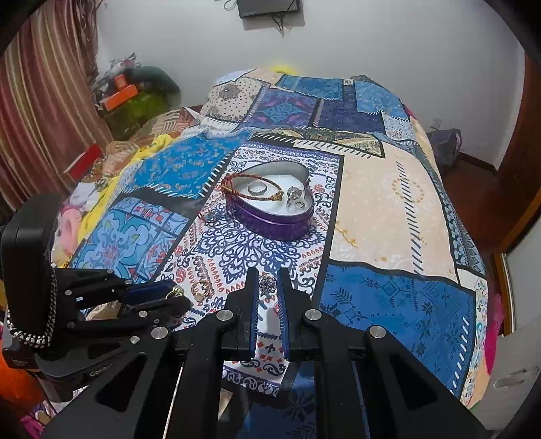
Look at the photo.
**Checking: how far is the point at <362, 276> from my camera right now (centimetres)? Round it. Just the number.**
17

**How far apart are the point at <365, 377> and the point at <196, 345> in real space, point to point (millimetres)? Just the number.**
62

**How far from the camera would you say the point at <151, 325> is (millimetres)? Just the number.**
127

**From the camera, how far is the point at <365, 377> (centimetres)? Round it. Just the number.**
5

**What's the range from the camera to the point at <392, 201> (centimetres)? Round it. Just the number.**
24

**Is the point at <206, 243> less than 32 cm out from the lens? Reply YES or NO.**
YES

